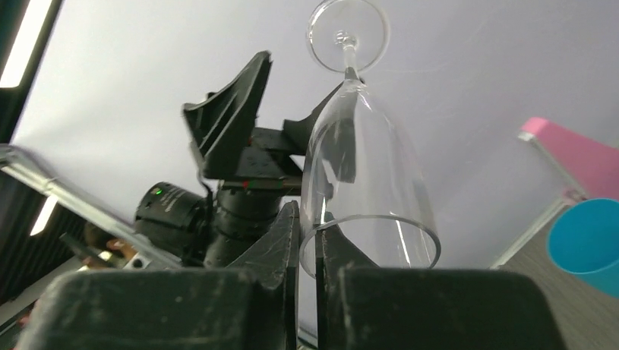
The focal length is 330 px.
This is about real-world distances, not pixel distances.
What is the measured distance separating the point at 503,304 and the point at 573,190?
0.55 meters

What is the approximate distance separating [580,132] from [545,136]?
271 millimetres

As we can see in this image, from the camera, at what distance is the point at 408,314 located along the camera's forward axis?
3.1 centimetres

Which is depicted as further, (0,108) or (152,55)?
(0,108)

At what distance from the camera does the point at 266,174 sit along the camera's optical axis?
0.24 m

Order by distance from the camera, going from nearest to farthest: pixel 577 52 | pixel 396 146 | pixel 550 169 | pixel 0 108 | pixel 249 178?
1. pixel 396 146
2. pixel 249 178
3. pixel 550 169
4. pixel 577 52
5. pixel 0 108

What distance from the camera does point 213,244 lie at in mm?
295

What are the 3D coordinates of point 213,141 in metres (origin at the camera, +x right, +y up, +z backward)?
(-0.066, 0.023, -0.229)

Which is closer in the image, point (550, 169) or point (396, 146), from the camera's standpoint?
point (396, 146)

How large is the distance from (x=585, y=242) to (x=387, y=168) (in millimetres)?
354

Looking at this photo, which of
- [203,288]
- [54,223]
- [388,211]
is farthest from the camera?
[54,223]

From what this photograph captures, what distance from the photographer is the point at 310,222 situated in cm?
12.0

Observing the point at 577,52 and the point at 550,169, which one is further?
the point at 577,52

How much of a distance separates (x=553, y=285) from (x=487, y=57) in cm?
38.9

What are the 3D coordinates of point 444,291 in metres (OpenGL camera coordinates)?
(0.014, -0.012, -0.033)

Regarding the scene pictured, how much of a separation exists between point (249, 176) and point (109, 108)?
1.800 ft

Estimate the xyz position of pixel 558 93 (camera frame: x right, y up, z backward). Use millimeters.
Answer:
(451, 147, -582)

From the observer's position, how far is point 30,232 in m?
2.99

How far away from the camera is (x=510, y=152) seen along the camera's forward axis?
61.7 cm

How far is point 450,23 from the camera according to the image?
0.56 meters

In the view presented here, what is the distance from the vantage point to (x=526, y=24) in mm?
552

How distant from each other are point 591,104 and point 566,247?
39.8 centimetres

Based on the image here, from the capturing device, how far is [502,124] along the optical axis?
23.71 inches
